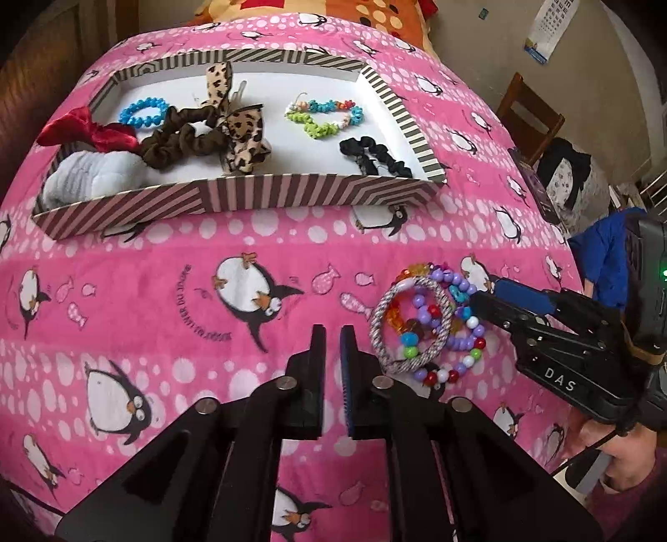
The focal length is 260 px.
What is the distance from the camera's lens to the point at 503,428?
154mm

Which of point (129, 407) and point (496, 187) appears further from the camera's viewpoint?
point (496, 187)

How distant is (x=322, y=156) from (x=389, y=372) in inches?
6.98

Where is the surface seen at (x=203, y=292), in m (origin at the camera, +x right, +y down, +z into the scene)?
(-0.075, 0.012, 0.140)

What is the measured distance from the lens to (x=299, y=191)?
0.524ft

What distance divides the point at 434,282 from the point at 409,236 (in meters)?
0.045

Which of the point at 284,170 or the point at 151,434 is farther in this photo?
the point at 284,170

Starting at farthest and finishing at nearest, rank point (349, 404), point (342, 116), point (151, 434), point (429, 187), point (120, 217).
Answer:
point (342, 116) > point (429, 187) > point (120, 217) > point (151, 434) > point (349, 404)

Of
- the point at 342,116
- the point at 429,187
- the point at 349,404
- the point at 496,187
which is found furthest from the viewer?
the point at 496,187

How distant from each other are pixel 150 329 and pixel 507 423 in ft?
0.921

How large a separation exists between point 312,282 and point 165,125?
0.170 m

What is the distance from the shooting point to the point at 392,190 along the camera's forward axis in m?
0.178

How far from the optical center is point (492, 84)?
65.5 cm

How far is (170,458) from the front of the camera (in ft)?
0.145

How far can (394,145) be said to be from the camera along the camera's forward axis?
23.5 cm

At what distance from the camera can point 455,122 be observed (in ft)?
1.058

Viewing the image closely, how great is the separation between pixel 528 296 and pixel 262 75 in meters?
0.364

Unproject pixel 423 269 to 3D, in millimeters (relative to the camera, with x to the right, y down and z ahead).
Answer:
(71, -2, 185)

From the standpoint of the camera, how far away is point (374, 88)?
0.820 ft

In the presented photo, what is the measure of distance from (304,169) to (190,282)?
12.3 cm

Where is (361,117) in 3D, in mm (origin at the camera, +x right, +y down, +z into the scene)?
(34, -167, 239)

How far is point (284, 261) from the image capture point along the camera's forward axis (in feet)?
0.532

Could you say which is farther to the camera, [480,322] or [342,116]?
[342,116]
